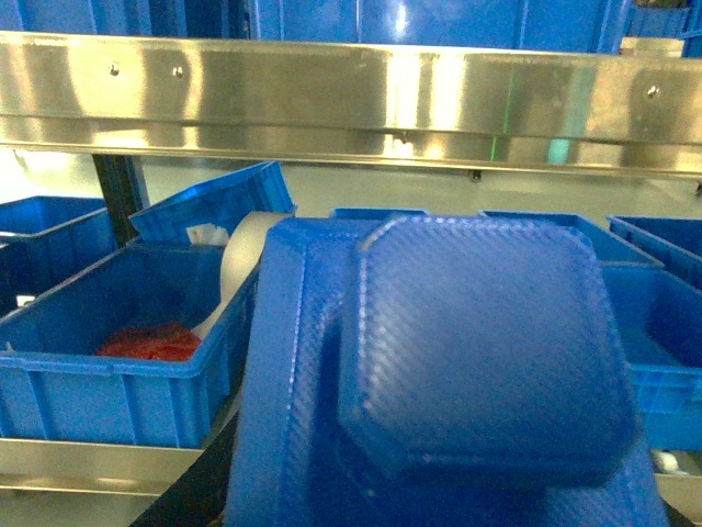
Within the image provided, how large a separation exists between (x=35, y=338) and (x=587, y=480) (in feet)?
2.971

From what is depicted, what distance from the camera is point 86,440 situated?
66.8 centimetres

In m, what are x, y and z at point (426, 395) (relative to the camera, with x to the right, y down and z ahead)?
(0.009, 0.016, 0.061)

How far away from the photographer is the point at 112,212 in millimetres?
1226

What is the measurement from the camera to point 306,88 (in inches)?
14.89

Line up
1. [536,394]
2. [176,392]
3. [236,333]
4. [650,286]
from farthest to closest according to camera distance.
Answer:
[650,286], [236,333], [176,392], [536,394]

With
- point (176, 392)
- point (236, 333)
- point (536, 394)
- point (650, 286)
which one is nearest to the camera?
point (536, 394)

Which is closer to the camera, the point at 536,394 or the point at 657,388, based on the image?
the point at 536,394

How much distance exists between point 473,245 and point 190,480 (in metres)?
0.062

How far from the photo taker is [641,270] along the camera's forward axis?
3.371 feet

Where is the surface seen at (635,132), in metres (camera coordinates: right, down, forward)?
(0.241, -0.126, 0.391)

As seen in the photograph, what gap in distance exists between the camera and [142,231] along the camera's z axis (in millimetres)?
1066

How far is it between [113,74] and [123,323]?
76.0 cm

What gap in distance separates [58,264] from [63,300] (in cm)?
41.3

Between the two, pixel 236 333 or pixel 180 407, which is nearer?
pixel 180 407

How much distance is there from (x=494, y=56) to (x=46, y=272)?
3.901 ft

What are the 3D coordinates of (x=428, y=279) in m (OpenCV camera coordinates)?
(0.010, 0.001, 0.070)

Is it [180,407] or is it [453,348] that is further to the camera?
[180,407]

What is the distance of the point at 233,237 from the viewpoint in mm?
1017

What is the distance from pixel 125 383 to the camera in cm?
60.6

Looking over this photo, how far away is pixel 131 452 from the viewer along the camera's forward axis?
660 millimetres

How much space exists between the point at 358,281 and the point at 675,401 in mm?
810

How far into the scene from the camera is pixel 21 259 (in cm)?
108.8
